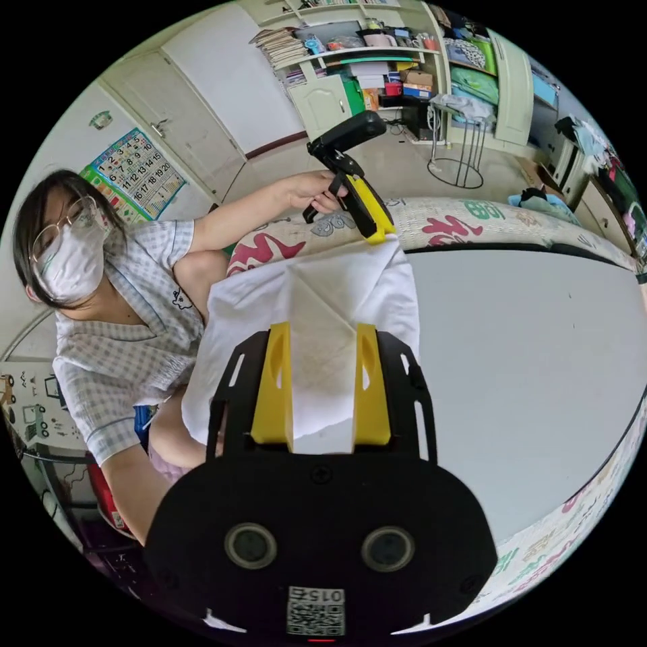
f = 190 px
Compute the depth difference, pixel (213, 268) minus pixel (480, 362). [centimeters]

approximately 25.8cm

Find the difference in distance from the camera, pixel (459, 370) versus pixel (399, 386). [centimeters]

approximately 11.8cm

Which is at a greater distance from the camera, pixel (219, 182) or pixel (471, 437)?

pixel (219, 182)

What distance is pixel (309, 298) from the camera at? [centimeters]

approximately 24.4cm

